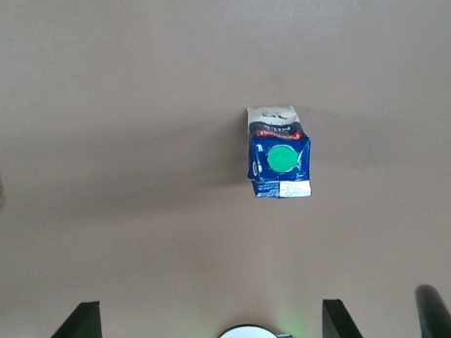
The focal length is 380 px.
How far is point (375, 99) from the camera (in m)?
0.62
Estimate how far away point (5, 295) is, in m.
0.72
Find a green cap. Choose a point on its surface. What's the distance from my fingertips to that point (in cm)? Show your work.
Where the fingertips would meet: at (211, 306), depth: about 16.4 cm
Green cap: at (283, 157), depth: about 43.7 cm
Ahead = object depth - fingertip depth = 43.7 - 16.4 = 27.3 cm
Right of the fingertips: about 6.5 cm
Down from the fingertips: about -7.3 cm
Straight-line distance = sqrt(ahead^2 + right^2 + down^2) = sqrt(27.3^2 + 6.5^2 + (-7.3)^2) = 29.0 cm
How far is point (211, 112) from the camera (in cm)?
62.1
